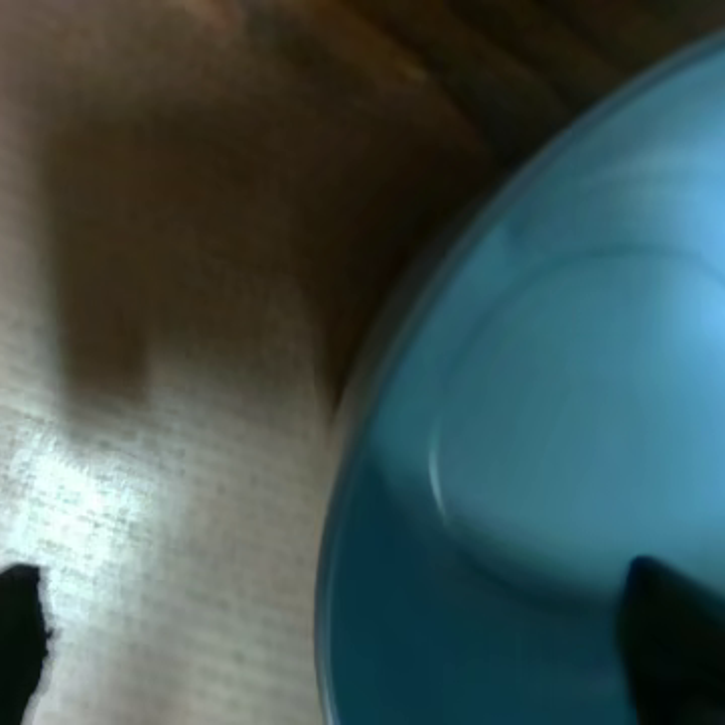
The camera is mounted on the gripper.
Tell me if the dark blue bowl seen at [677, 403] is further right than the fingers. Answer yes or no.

Yes

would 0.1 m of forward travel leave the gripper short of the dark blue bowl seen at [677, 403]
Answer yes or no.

No

